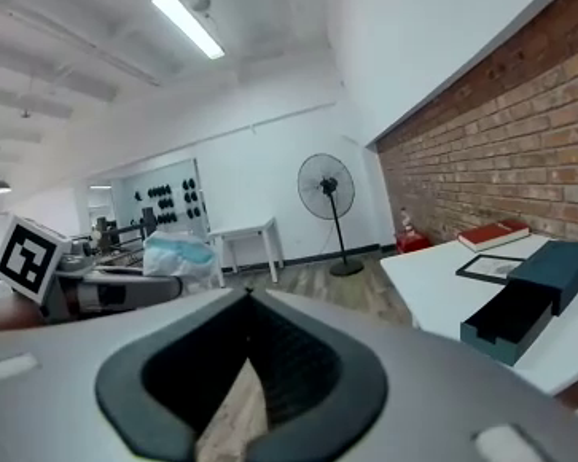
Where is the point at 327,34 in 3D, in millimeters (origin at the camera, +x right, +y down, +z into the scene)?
(665, -2789, 2760)

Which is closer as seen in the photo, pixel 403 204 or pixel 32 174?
pixel 403 204

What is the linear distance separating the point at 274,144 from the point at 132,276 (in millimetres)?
3360

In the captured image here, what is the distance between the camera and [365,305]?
2188 mm

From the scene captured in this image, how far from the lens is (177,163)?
3674mm

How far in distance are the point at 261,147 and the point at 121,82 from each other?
286.5 cm

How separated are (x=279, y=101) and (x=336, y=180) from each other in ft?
4.852

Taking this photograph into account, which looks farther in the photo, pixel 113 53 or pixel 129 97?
pixel 129 97

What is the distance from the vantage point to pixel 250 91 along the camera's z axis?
10.400 feet

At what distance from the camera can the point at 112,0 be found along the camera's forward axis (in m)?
1.314

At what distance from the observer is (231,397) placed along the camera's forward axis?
55.49 inches

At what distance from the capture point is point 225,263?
3717 mm

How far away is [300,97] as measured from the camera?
3116mm

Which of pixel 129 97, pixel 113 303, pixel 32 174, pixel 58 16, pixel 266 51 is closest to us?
pixel 113 303

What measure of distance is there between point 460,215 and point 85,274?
1.716m

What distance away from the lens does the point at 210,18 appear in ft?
6.578

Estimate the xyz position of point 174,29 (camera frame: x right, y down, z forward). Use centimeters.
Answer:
(-141.8, -252.7, 212.8)

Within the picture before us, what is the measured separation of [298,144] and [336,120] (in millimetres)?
643

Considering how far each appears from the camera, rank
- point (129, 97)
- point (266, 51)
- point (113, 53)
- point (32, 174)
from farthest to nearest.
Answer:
point (32, 174) > point (129, 97) > point (266, 51) > point (113, 53)

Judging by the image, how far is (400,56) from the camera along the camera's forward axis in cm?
114.7

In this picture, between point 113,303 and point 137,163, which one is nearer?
point 113,303

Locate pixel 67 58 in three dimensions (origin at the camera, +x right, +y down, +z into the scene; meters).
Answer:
(-3.050, -2.253, 1.886)

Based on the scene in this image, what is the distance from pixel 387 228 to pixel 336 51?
2514mm
